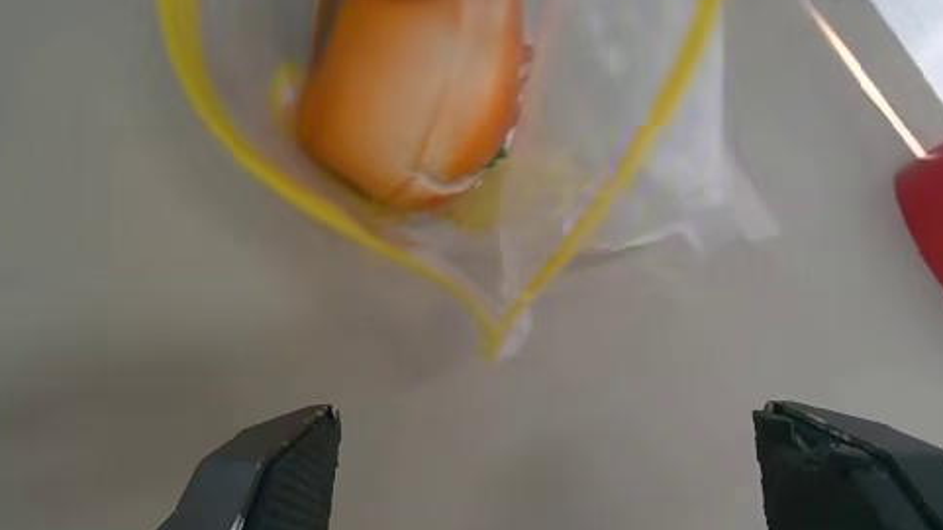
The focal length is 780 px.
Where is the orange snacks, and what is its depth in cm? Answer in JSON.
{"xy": [412, 81], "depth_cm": 14.3}
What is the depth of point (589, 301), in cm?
19.1
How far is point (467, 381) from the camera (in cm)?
15.5
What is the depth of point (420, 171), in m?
0.151
